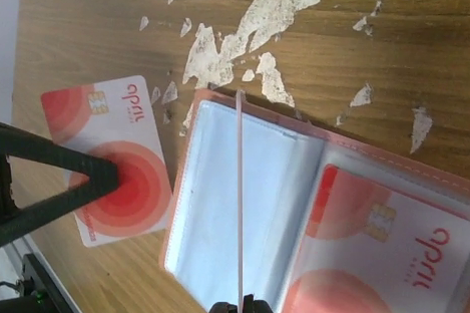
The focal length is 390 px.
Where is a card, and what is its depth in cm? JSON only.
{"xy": [102, 119], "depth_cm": 20.8}
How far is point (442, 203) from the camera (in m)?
0.115
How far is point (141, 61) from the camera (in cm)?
25.8
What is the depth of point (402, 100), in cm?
12.9
